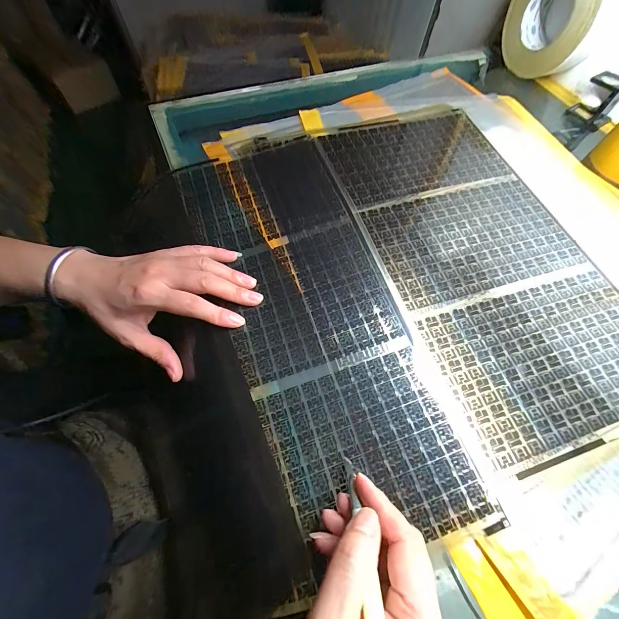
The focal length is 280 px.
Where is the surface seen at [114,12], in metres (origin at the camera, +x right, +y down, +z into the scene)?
(-0.585, -0.890, 0.877)

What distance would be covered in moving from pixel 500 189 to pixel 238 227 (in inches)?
12.66

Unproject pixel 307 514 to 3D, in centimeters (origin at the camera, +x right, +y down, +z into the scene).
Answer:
(-0.1, 14.6, 19.7)

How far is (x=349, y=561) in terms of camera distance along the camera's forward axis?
0.449ft

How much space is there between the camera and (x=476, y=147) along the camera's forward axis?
38.5 cm

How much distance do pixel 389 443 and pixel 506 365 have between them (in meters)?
0.127

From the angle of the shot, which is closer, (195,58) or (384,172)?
(384,172)

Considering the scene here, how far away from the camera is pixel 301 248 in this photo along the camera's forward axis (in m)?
0.296

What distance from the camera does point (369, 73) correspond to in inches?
19.12

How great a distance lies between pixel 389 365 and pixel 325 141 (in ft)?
1.007

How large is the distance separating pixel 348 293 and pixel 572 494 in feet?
0.755

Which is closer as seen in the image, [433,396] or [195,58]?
[433,396]

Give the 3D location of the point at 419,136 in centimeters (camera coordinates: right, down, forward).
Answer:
(15.0, -23.5, 38.8)

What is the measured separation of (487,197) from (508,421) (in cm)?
25.8

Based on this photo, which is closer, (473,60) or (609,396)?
(609,396)

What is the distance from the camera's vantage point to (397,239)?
0.998 ft

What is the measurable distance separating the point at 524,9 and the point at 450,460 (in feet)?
2.200

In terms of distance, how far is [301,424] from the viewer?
22.1 centimetres

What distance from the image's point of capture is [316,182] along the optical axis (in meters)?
0.337

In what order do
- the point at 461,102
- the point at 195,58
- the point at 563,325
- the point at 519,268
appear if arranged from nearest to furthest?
the point at 563,325, the point at 519,268, the point at 461,102, the point at 195,58

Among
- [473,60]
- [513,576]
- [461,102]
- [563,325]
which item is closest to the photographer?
[513,576]

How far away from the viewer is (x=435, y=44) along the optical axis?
2.457 ft

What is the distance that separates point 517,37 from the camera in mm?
467
